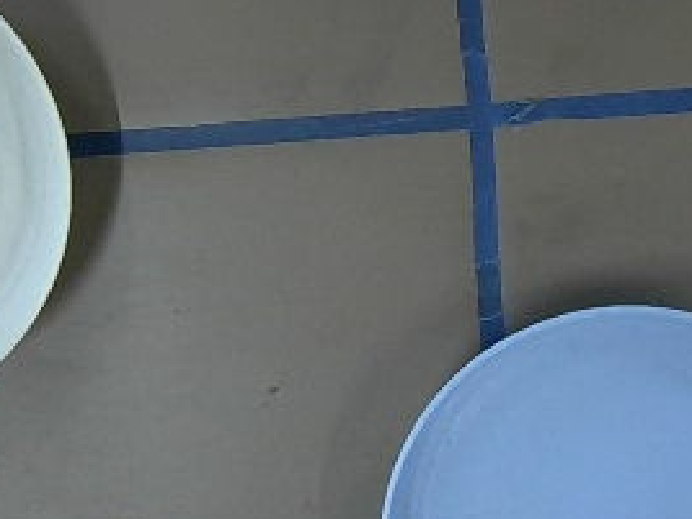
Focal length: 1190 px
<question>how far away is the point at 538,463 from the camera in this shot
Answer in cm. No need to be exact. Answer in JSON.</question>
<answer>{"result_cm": 52}</answer>
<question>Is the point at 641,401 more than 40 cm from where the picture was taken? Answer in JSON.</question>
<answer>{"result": true}</answer>
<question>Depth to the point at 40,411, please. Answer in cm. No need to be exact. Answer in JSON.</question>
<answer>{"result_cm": 53}</answer>
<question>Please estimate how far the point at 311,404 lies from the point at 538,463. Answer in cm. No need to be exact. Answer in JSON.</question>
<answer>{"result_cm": 10}</answer>
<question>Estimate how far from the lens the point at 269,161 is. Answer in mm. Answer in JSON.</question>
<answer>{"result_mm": 501}</answer>
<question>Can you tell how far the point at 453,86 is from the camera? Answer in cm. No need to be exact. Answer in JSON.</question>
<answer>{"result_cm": 49}</answer>
